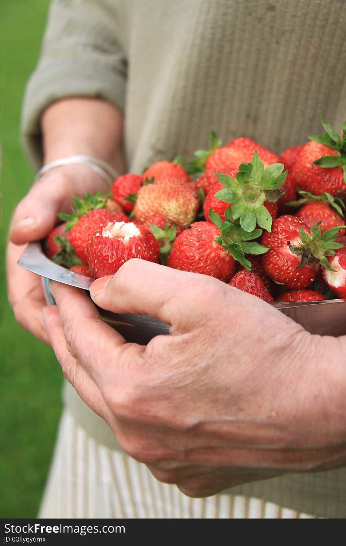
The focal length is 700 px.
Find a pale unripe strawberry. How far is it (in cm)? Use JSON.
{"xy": [167, 203], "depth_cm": 37.3}
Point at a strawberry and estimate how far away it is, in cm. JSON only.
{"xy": [214, 247], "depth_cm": 34.5}
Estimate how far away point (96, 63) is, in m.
0.522
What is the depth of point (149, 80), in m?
0.486
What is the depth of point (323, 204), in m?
0.360
